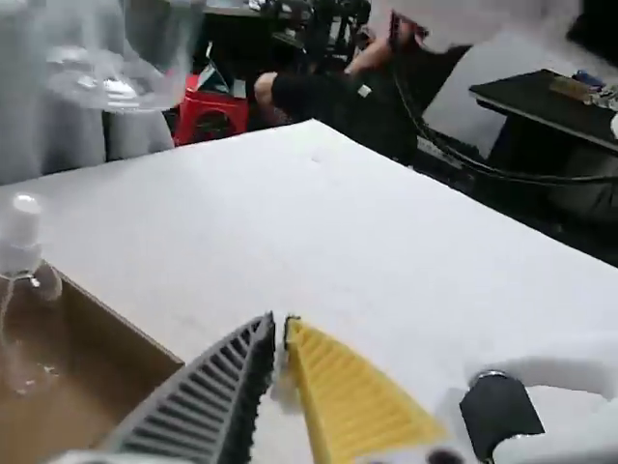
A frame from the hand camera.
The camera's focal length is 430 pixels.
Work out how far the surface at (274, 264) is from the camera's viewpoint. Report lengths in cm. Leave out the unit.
46.8
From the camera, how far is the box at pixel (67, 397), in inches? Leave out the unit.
12.5
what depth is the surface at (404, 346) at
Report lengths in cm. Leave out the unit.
39.2
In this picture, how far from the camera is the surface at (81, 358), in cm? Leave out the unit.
34.3
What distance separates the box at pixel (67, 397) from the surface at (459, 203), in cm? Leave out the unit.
52.8
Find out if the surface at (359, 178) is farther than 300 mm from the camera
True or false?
True
